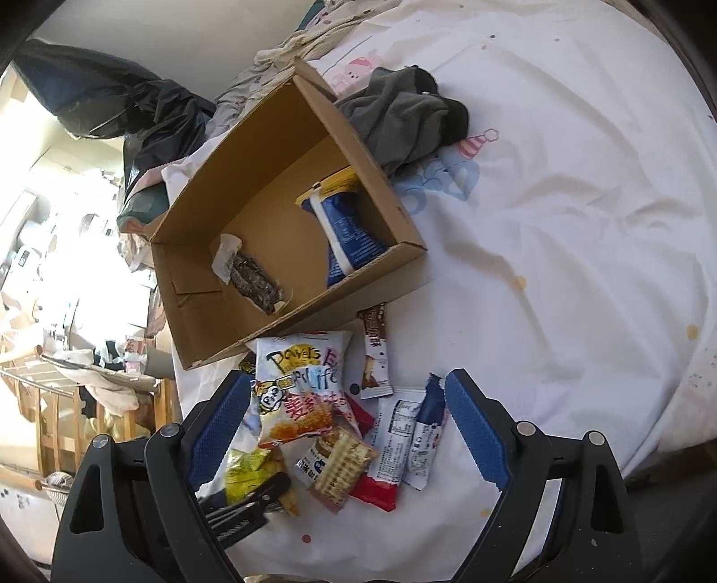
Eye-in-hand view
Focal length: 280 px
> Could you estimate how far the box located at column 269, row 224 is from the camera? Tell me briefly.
318 millimeters.
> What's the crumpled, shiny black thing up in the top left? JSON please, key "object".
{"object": "black plastic bag"}
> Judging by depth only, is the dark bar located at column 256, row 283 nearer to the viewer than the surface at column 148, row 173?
Yep.
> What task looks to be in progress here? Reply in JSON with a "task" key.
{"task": "packing snacks into a cardboard box"}
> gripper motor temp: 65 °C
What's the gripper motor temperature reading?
The gripper motor is reading 65 °C.
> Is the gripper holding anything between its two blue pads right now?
No, there's nothing between the pads.
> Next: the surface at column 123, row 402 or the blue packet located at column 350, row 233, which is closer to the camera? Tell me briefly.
Going with the blue packet located at column 350, row 233.
